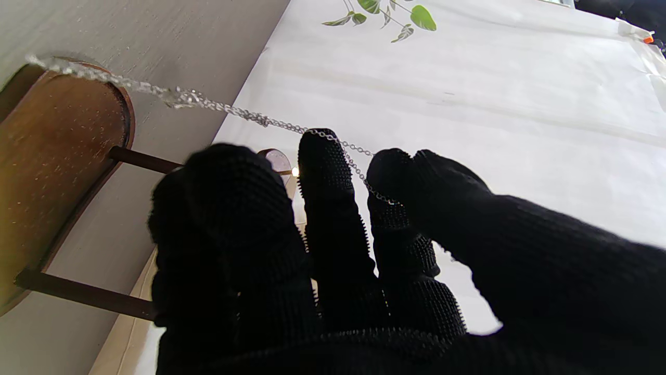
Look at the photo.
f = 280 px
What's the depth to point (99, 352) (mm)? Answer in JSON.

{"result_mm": 381}

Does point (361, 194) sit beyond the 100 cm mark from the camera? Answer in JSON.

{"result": false}

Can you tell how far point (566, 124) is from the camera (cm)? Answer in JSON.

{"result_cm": 65.1}

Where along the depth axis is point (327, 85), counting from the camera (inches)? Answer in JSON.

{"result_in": 25.3}

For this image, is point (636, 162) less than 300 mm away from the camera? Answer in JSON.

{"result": false}

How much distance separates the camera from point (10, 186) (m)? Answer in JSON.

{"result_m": 0.213}

